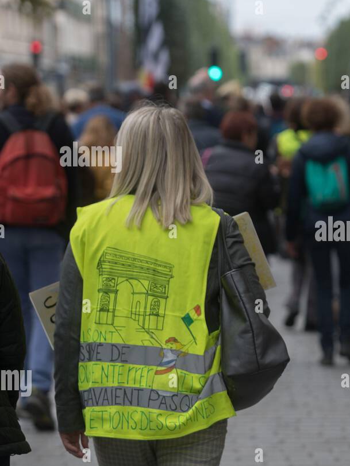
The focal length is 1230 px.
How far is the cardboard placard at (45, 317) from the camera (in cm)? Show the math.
Endpoints: (57, 282), (51, 346)
Physical size ≈ 22.6 cm
Apparent size = √((57 − 51)² + (346 − 282)²) = 64 px
Depth = focal length × physical size / apparent size = 1230 × 22.6 / 64 = 434.3 cm
